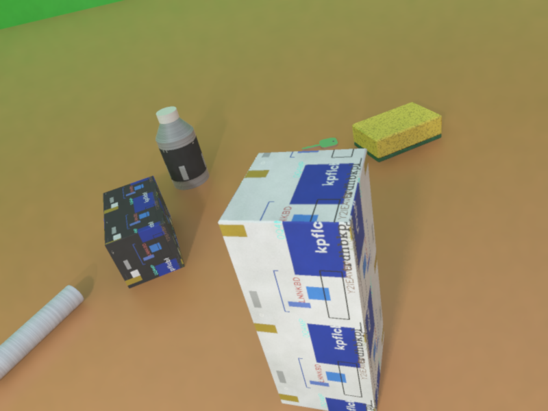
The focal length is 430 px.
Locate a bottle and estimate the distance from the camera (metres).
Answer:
[180, 150], 0.626 metres

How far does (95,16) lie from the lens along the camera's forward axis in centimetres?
251.8

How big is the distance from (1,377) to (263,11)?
1.529m

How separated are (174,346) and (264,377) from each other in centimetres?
10.1

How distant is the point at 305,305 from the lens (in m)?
0.268

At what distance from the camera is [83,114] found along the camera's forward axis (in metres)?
1.070

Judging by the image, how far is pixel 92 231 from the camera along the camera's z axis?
62.1cm

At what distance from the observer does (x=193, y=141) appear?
2.087 feet

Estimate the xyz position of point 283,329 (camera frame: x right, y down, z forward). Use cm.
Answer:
(0.7, 8.3, 28.9)

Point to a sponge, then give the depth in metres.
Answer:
(397,131), 0.603 metres

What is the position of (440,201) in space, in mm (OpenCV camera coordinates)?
(199, -4, 516)

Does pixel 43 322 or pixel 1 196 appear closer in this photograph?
pixel 43 322

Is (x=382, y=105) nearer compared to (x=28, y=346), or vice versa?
(x=28, y=346)

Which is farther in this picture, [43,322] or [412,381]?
[43,322]

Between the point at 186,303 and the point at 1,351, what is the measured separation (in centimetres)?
18.5

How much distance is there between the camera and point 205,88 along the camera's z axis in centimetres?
104.5

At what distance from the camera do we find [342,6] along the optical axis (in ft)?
4.741

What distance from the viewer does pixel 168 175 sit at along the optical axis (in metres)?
0.714

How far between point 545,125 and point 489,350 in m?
0.399

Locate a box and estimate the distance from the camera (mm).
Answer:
(311,274), 249 mm
